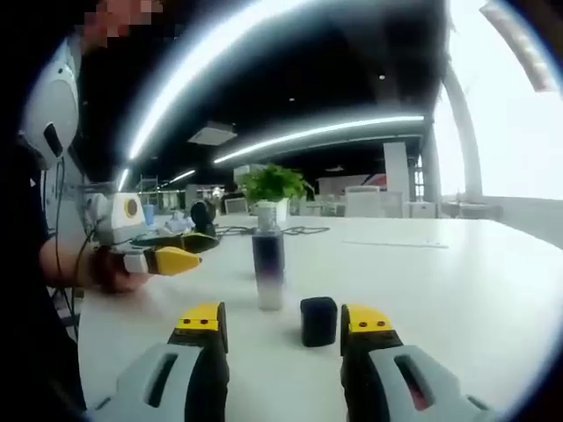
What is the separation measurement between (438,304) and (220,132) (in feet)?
14.212

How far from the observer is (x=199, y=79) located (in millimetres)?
1997

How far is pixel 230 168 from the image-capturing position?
5133mm

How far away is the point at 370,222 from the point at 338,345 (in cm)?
78.1

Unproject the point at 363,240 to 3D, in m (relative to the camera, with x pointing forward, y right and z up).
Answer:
(0.494, 0.206, -0.068)

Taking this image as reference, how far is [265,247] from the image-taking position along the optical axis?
182 mm

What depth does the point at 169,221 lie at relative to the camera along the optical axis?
75.7 cm

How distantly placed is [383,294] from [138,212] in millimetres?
346

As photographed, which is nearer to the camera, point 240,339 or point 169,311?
point 240,339

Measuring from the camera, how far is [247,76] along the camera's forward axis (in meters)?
2.156

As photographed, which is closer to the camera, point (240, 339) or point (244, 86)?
point (240, 339)

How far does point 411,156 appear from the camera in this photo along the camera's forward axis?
432.6 centimetres

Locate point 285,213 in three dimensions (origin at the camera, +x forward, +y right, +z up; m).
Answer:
(1.022, -0.025, 0.017)

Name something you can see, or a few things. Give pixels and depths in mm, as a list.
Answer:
- cap (318, 321): 128 mm
- bottle (267, 268): 184 mm

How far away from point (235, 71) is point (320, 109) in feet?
6.001

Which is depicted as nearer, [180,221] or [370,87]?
[180,221]

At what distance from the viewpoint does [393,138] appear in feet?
13.461

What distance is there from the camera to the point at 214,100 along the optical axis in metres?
2.636
